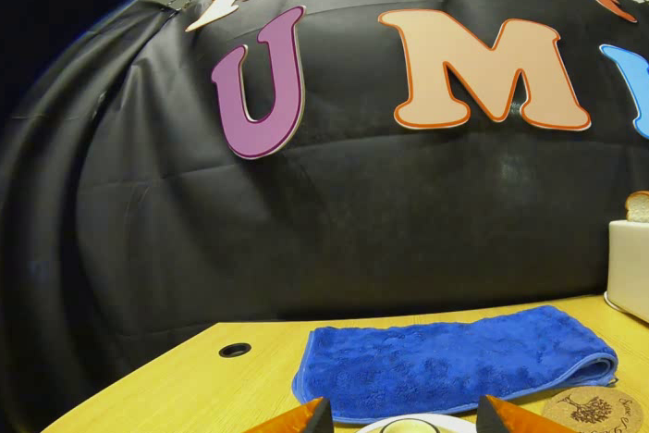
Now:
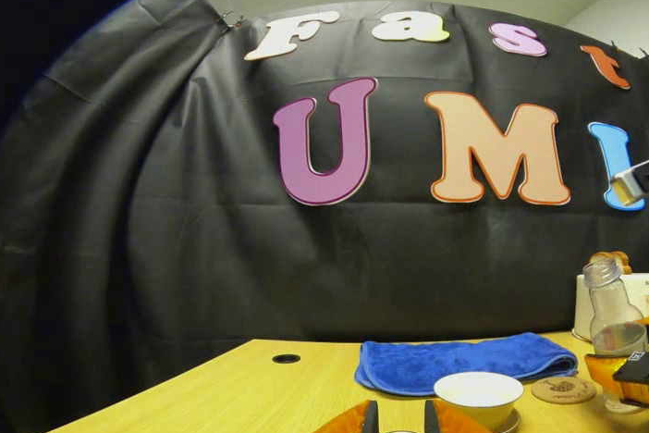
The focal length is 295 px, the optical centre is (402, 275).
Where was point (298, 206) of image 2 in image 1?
[241, 163]
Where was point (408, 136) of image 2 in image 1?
[360, 62]
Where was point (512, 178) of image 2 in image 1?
[509, 96]
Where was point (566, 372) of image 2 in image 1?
[600, 378]
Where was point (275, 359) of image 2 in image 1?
[222, 352]
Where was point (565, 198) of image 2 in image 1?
[584, 123]
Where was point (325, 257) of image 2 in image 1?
[279, 217]
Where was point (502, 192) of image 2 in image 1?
[497, 114]
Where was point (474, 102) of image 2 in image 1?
[446, 17]
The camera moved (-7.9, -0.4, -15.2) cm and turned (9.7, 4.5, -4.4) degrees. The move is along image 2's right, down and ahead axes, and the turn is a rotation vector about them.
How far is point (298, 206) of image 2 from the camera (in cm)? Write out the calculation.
In image 1: (241, 163)
Lens distortion: too large to triangulate
Estimated depth ≈ 58.7 cm
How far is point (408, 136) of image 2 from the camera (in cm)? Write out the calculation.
In image 1: (360, 62)
Lens distortion: too large to triangulate
Estimated depth ≈ 57.6 cm
